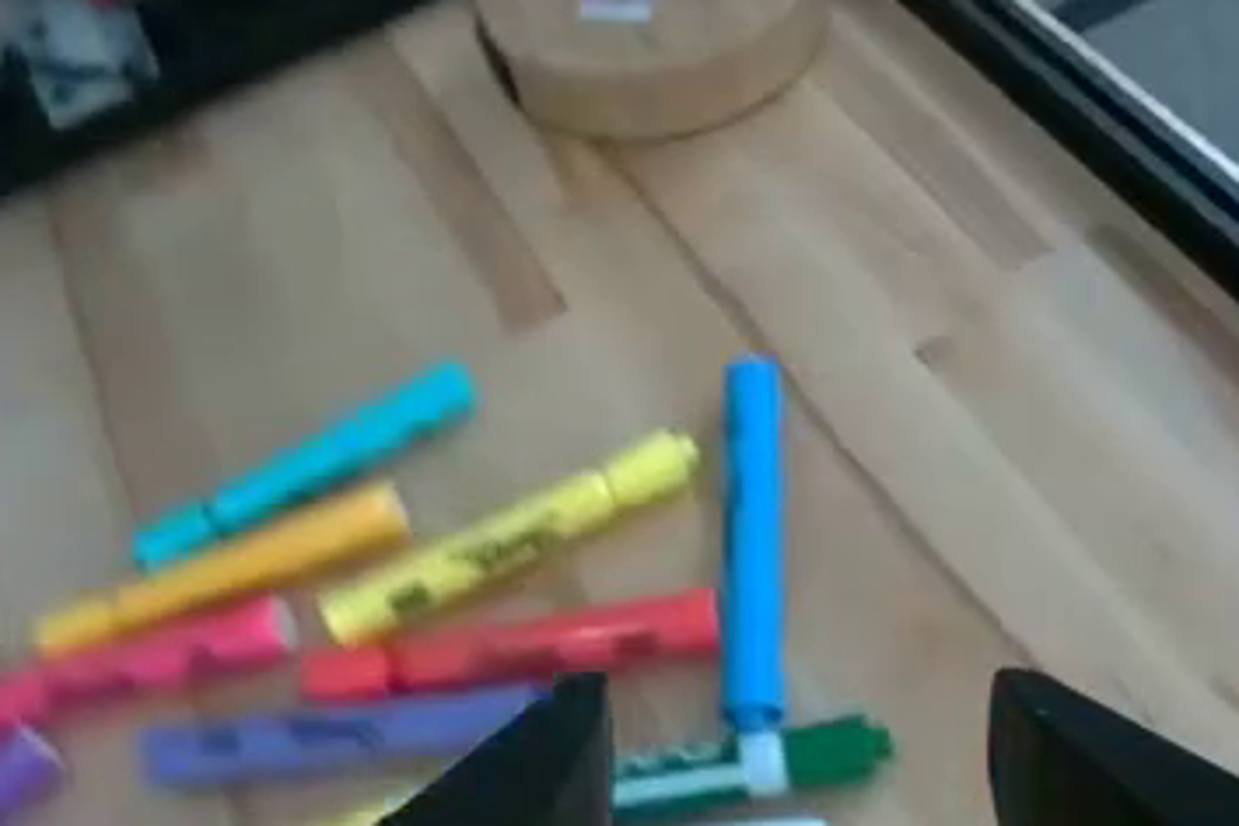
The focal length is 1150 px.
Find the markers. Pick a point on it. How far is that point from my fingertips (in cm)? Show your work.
Where the fingertips would meet: at (823, 740), depth ≈ 10.9 cm
Markers: at (425, 565), depth ≈ 34.1 cm
Ahead = object depth - fingertip depth = 34.1 - 10.9 = 23.2 cm
Right of the fingertips ≈ -9.6 cm
Down from the fingertips ≈ -1.3 cm
Distance = sqrt(ahead^2 + right^2 + down^2) = sqrt(23.2^2 + (-9.6)^2 + (-1.3)^2) = 25.1 cm
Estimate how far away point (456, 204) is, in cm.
44.0
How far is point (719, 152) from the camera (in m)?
0.434
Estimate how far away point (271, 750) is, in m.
0.319
